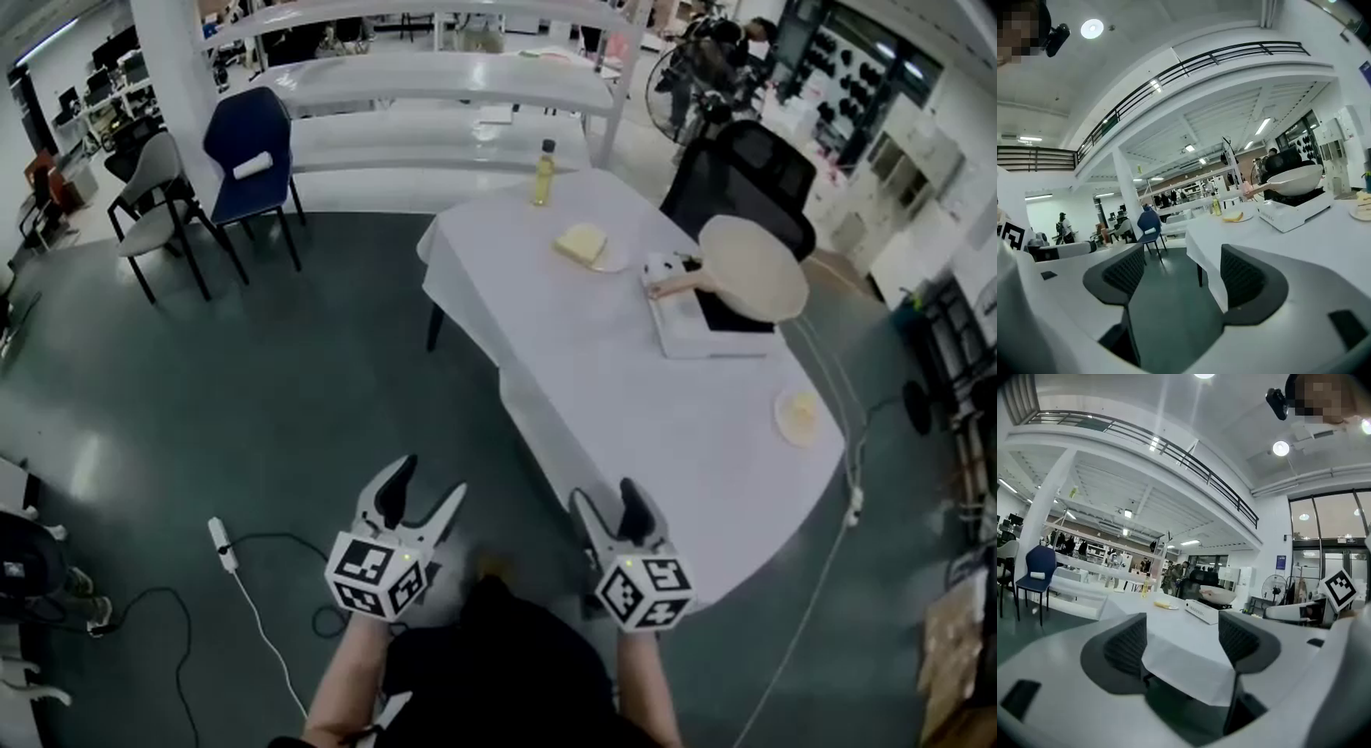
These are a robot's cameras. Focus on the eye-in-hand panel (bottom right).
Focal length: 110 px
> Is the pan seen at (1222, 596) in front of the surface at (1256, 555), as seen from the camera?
yes
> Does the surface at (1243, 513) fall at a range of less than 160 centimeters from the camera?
no
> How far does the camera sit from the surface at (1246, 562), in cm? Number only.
385.5
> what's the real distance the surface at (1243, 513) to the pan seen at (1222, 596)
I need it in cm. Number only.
353.9
